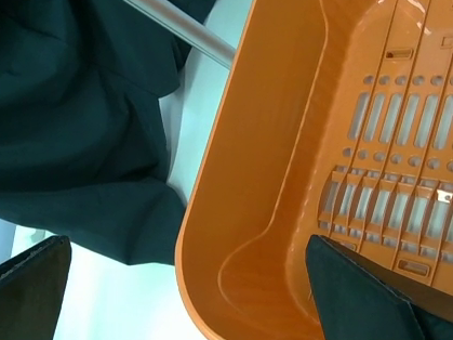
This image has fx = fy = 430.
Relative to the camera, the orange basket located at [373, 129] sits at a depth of 412 millimeters.
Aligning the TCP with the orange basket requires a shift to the right.
